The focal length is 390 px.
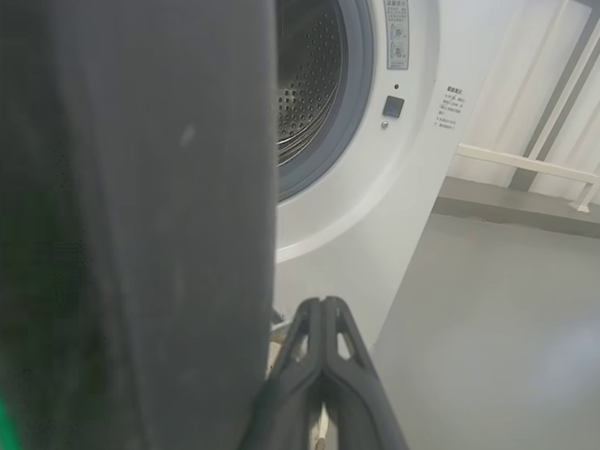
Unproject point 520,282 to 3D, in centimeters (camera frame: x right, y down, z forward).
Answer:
(63.0, 16.5, 108.7)

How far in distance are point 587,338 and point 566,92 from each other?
2.811ft

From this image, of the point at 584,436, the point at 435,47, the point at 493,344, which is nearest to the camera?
the point at 435,47

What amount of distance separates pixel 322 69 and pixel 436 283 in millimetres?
718

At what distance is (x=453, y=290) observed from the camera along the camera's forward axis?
994mm

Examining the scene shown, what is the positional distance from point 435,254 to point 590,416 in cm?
54.9

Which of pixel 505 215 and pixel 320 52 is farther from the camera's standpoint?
pixel 505 215

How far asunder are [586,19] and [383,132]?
3.953ft

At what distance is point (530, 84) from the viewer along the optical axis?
131.6 cm

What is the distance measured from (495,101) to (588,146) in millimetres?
408

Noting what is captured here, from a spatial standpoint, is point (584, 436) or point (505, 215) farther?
point (505, 215)

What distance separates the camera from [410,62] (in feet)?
1.451

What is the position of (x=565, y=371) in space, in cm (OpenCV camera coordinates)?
(57.0, 31.6, 79.7)

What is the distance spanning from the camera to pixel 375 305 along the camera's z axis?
609 millimetres

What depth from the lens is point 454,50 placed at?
0.432 m

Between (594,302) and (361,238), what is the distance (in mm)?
940

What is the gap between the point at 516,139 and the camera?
1423mm

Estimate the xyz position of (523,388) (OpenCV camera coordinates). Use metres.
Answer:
(0.436, 0.320, 0.733)

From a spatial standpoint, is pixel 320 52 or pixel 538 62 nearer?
pixel 320 52

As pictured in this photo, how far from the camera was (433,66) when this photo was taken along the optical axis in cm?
43.9

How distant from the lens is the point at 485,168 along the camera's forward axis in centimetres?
155.2

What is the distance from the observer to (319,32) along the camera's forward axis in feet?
1.452

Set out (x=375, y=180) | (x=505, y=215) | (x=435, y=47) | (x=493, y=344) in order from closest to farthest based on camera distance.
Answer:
(x=435, y=47)
(x=375, y=180)
(x=493, y=344)
(x=505, y=215)
